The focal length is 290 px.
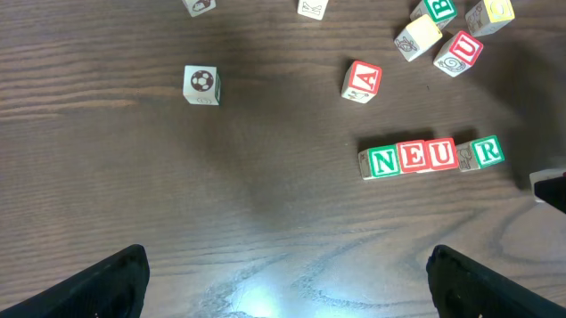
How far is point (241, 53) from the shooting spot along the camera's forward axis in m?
0.313

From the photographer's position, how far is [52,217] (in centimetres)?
28.1

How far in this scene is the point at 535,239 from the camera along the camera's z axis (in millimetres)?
311

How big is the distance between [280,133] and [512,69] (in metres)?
0.285

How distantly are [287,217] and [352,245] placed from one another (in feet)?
0.239

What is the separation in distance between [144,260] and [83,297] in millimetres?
28

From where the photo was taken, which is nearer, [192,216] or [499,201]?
[192,216]

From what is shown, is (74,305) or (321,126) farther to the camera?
(321,126)

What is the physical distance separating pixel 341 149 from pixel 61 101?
293mm

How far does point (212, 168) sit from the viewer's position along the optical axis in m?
0.296

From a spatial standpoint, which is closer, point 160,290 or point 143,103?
point 160,290

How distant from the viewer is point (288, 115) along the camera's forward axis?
30.9cm

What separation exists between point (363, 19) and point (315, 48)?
0.067 m

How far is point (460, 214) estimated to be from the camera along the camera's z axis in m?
0.308

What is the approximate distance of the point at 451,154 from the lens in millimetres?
285

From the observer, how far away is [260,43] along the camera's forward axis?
316 mm

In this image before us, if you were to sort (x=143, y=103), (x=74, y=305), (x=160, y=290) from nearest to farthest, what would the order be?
(x=74, y=305)
(x=160, y=290)
(x=143, y=103)

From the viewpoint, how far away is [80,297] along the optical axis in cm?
7.0

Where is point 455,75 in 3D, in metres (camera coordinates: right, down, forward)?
(0.195, -0.095, 0.324)

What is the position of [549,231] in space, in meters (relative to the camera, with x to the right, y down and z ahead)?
(0.293, 0.079, 0.313)

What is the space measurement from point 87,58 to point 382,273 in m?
0.379

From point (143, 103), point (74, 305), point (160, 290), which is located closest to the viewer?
point (74, 305)

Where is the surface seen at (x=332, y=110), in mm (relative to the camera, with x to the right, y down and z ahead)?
(53, -53, 313)
